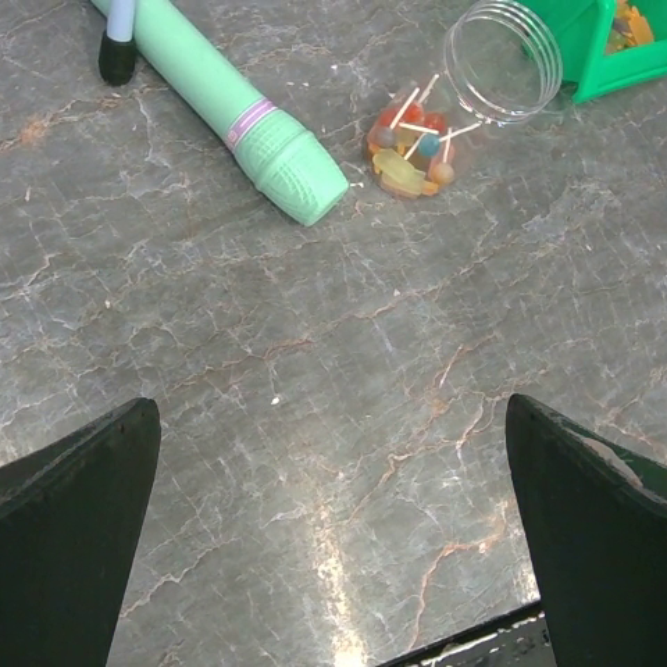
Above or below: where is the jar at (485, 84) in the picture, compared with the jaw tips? above
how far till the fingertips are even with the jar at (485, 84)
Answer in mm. 205mm
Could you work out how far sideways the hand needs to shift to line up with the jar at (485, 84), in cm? 7.7cm to the right
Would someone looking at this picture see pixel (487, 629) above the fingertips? no
